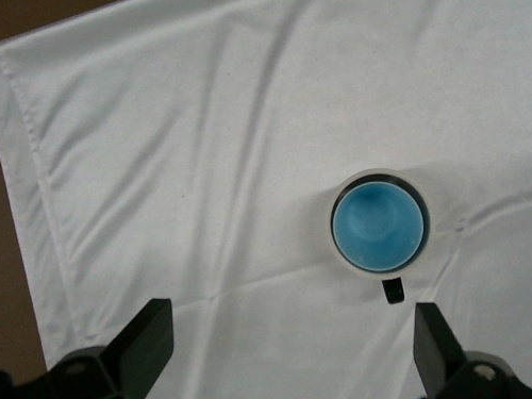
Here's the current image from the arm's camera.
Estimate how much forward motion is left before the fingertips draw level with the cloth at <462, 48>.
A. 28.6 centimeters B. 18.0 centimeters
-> A
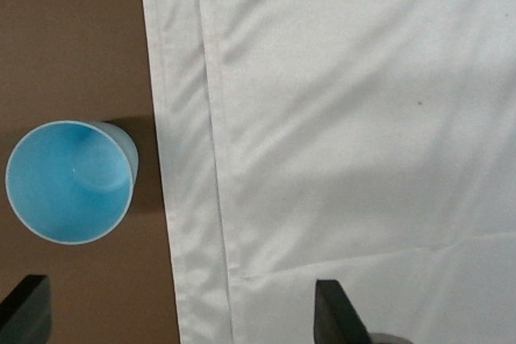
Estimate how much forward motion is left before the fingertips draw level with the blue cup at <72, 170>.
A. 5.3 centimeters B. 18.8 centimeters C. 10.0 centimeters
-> B
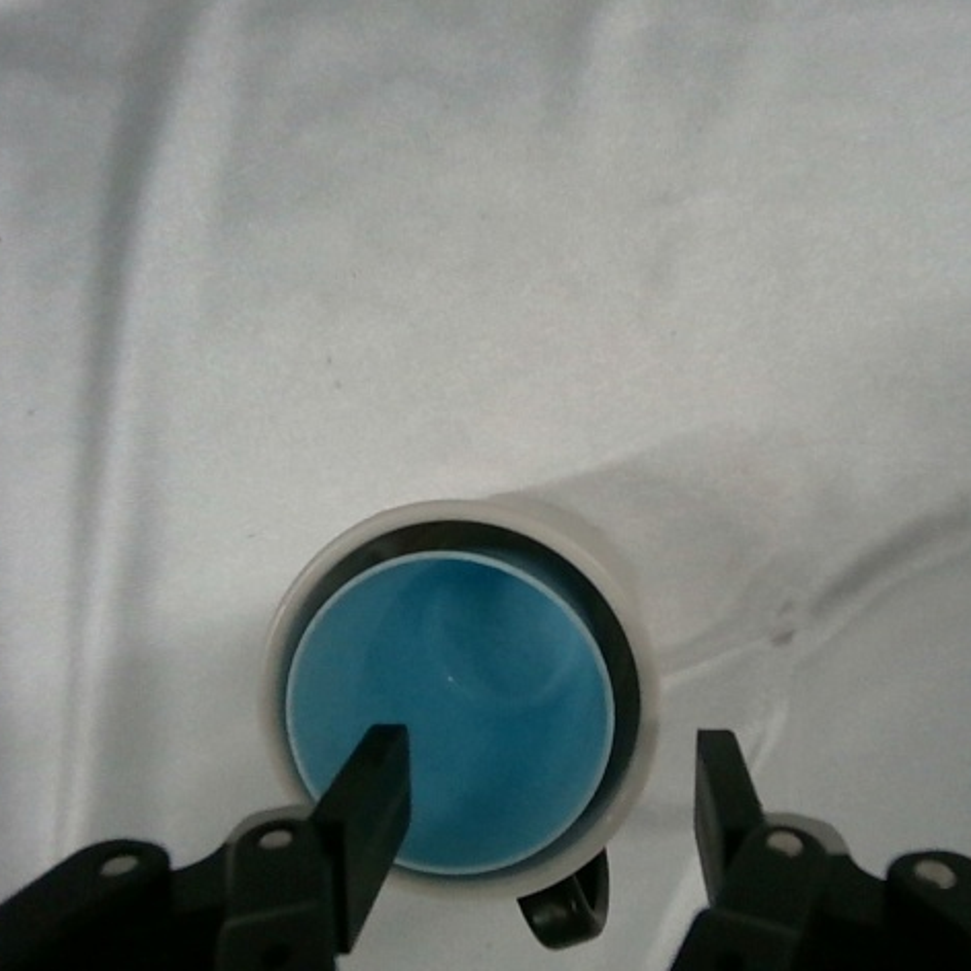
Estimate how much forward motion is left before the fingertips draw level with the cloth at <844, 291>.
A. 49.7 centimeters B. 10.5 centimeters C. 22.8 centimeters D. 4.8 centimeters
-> B
